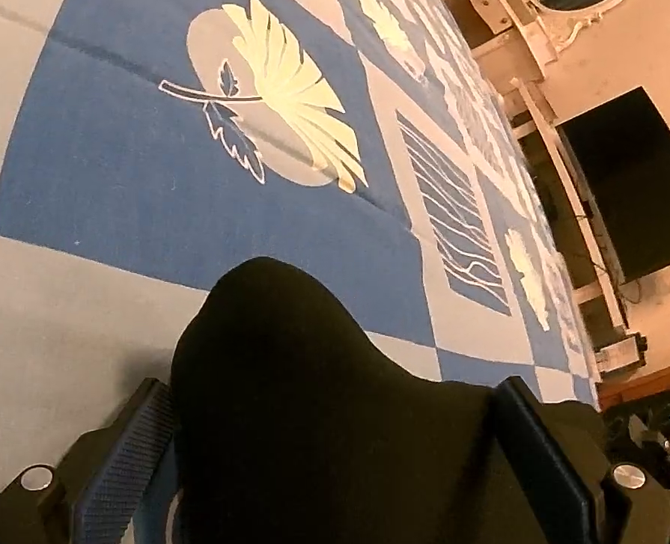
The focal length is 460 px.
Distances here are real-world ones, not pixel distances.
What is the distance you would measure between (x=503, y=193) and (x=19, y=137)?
62.2 centimetres

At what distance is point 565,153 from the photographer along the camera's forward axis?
189.9 centimetres

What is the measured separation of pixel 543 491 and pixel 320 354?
59 mm

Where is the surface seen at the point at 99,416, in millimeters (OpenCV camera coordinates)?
(-56, 35, 96)

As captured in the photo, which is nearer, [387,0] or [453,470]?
[453,470]

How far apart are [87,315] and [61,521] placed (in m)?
0.06

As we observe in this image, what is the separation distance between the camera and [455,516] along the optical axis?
3.75 inches

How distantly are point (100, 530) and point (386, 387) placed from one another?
0.232 ft

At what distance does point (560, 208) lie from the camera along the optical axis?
1.84 metres

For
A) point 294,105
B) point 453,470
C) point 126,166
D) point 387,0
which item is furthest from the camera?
point 387,0

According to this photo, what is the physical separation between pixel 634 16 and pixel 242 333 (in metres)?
2.97

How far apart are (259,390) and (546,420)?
0.07 metres

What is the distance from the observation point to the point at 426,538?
0.09m

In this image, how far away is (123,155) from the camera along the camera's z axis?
129 millimetres

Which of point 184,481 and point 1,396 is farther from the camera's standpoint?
point 184,481

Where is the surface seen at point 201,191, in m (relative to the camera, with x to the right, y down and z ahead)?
(-0.046, -0.028, 0.153)

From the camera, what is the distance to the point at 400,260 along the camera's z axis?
10.34 inches

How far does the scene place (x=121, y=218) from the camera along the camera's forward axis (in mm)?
122

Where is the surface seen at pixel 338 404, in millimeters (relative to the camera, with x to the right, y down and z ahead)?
(1, 30, 101)

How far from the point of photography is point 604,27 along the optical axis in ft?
6.76

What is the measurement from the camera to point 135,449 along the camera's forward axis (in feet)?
0.29

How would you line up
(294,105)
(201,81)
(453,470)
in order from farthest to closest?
(294,105)
(201,81)
(453,470)

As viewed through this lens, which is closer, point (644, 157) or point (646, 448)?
point (646, 448)
